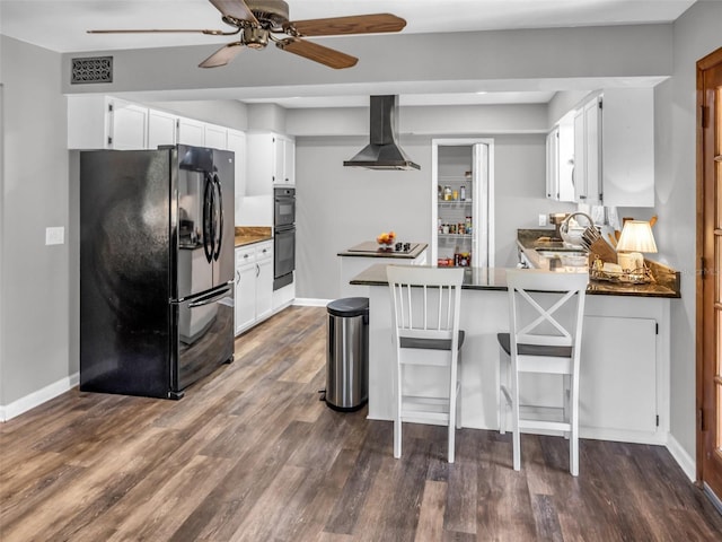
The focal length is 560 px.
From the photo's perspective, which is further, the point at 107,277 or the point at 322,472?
the point at 107,277

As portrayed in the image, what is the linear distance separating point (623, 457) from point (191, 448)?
2412mm

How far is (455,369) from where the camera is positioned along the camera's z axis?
3.01 meters

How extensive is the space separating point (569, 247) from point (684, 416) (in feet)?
9.99

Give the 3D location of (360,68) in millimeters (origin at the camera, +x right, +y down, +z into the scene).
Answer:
(-4, -1261, 3461)

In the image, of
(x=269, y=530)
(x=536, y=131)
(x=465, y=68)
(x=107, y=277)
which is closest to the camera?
(x=269, y=530)

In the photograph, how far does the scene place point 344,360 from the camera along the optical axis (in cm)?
371

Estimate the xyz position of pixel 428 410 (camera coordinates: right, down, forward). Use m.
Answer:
(0.41, 0.85, 3.40)

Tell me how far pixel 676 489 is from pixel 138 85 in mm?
3994

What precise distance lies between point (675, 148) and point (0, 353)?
422 cm

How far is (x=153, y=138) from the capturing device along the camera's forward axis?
4.56 meters

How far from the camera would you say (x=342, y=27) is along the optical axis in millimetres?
2221

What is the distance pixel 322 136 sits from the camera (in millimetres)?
7086

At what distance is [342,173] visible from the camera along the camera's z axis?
7.16m

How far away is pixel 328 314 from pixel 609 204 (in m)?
1.94

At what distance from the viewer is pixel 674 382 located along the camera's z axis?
313cm

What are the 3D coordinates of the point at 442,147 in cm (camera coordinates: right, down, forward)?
(104, -157, 706)

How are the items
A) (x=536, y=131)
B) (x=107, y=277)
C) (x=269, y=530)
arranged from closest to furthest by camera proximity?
1. (x=269, y=530)
2. (x=107, y=277)
3. (x=536, y=131)

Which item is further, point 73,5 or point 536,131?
point 536,131

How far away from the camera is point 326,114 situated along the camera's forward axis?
6801 millimetres

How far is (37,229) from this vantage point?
3.76 meters

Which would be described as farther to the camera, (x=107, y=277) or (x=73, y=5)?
(x=107, y=277)

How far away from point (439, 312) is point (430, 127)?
12.8 feet
